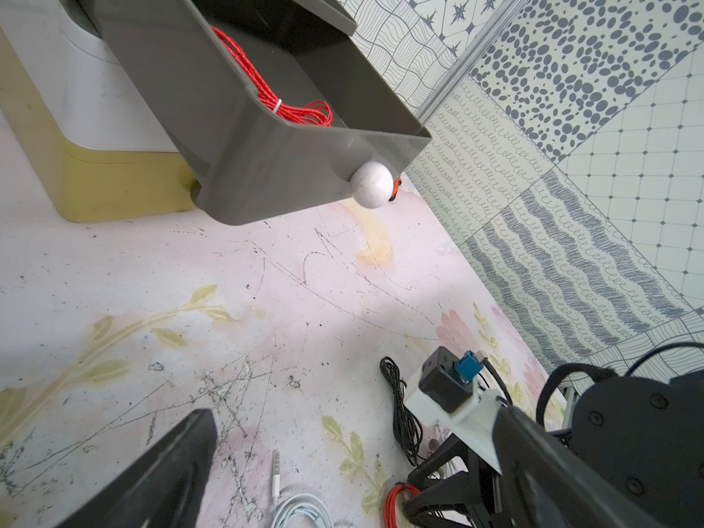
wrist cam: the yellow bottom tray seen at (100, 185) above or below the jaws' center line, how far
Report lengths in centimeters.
3.2 up
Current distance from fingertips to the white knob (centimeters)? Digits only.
13.1
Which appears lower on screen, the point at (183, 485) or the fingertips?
the point at (183, 485)
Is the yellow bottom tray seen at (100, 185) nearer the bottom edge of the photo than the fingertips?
no
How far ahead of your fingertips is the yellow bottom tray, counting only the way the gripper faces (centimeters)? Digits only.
15.8
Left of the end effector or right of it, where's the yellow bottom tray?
left
